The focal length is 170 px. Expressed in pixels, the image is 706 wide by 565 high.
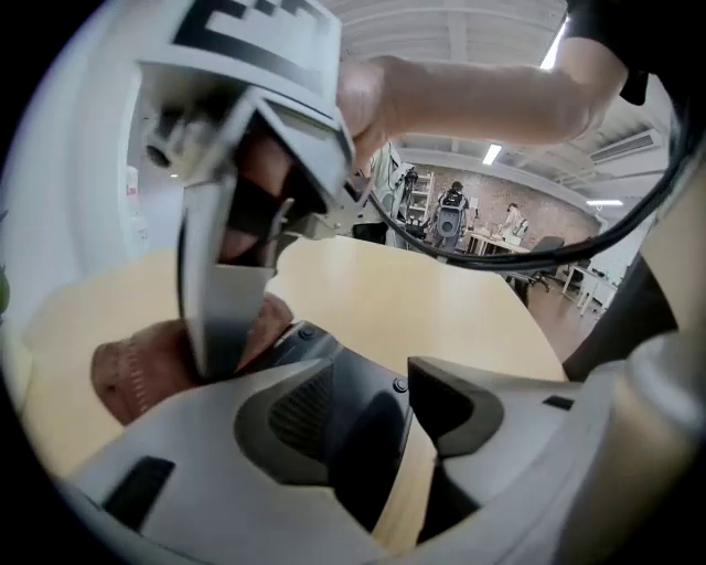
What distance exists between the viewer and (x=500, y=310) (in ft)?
0.934

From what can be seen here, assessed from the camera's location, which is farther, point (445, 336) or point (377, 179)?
point (377, 179)

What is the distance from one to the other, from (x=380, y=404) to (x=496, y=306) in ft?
1.156

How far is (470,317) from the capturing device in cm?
25.6

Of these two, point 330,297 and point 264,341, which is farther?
point 330,297

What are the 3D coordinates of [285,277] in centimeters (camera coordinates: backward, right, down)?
(-29.4, -15.1, 0.1)

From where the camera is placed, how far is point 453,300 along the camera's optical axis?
300 millimetres

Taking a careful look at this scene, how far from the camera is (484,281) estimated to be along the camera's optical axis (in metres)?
0.418

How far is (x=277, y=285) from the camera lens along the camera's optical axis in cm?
26.6

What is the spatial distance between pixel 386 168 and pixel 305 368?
4.174 feet

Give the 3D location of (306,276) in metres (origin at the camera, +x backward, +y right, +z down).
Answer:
(-0.313, -0.115, -0.002)

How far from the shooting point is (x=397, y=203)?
1238 millimetres

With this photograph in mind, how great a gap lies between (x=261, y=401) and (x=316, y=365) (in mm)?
32

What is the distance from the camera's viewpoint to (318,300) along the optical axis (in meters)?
0.246

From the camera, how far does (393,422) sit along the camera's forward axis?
73mm

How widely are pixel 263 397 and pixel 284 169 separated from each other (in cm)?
9.1

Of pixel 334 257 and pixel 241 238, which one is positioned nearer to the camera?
pixel 241 238

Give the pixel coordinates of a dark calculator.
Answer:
[351, 425]

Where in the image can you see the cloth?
[132, 371]
